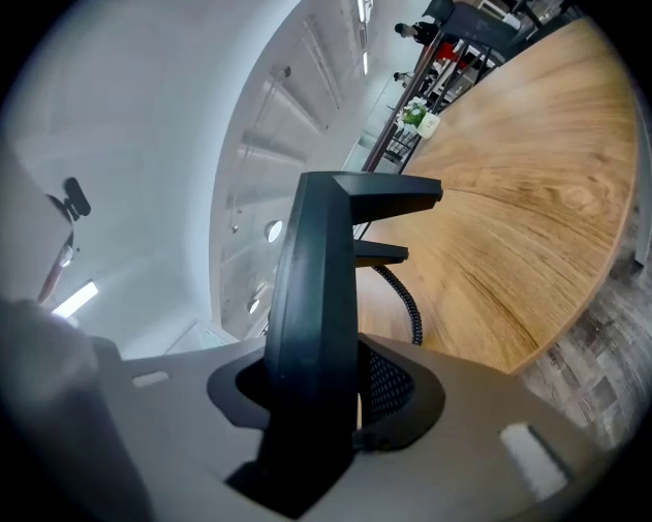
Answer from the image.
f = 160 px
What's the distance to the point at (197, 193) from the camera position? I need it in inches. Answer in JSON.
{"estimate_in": 47.4}
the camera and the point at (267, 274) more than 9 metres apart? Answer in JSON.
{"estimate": false}
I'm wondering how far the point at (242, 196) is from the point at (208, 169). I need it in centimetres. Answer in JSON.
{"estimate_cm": 228.9}
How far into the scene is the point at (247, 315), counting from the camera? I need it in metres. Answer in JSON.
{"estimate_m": 4.598}
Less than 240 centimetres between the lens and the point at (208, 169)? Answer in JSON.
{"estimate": true}
